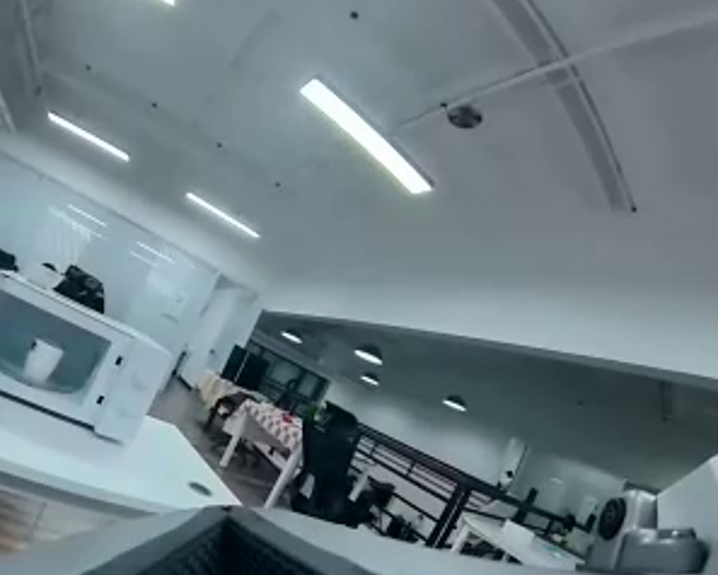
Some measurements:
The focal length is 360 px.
Guess how far the surface at (x=184, y=368) is from the lens. [cm] Just the number.
511
What distance is the surface at (x=211, y=37) from the camera at (cm)? Just the number.
306
what depth is the surface at (x=206, y=196) at
[cm] Just the number.
505
Which would the camera see as farther away: the surface at (x=491, y=271) or the surface at (x=506, y=122)?
surface at (x=491, y=271)
What distance separates the surface at (x=383, y=298) from the camera (cm)? Just the number.
429
For this image, determine the depth of the surface at (x=172, y=141). [cm] Just the number.
492
Determine the distance from the surface at (x=184, y=368) to the surface at (x=506, y=122). [cm] Just the number.
513
